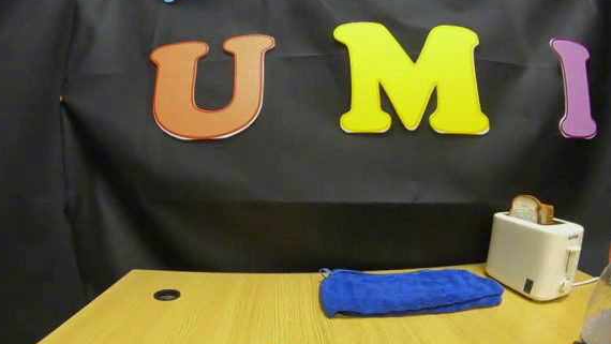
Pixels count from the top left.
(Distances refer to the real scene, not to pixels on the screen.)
Q: Compute the norm of the vector from the spot at (319, 251) to the spot at (79, 164).
A: 64.2 cm.
Q: Give me the depth of the spot at (79, 164).
A: 73.5 cm.
Q: Under 26 cm from the camera, the spot at (135, 290)?
A: Nope.
